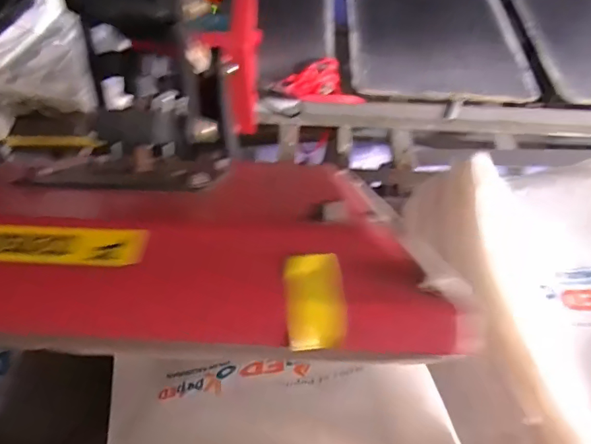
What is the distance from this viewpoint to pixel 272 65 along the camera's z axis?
117.5cm

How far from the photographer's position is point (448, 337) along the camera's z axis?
18.8cm

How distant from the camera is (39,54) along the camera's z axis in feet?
3.207

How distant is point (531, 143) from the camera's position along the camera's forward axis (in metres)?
1.046

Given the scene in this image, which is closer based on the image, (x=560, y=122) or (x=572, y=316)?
(x=572, y=316)

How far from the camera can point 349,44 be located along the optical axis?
1.213 m

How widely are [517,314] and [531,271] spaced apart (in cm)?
8.4

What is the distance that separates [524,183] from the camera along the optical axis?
0.755 metres

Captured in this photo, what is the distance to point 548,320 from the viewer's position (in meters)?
0.584

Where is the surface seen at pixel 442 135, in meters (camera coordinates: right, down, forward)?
(0.336, -0.198, 1.107)

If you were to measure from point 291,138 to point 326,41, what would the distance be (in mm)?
344

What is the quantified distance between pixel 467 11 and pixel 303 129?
637 mm

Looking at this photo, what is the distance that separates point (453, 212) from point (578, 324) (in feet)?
0.629

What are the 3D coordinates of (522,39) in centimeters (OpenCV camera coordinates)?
(55.4, -44.7, 120.0)

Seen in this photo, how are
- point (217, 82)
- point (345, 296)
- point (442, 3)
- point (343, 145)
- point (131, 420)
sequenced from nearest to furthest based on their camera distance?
1. point (345, 296)
2. point (131, 420)
3. point (217, 82)
4. point (343, 145)
5. point (442, 3)

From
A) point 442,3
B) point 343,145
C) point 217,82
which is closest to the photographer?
point 217,82

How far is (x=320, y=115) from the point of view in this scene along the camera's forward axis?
107.3 cm

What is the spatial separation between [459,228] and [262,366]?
30.2 centimetres

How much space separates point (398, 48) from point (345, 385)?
3.698 ft

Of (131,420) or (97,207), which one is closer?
(97,207)

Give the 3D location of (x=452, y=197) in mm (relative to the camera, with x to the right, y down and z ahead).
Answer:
(205, -32, 636)

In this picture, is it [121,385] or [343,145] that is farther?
[343,145]

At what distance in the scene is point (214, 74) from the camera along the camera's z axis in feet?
1.816
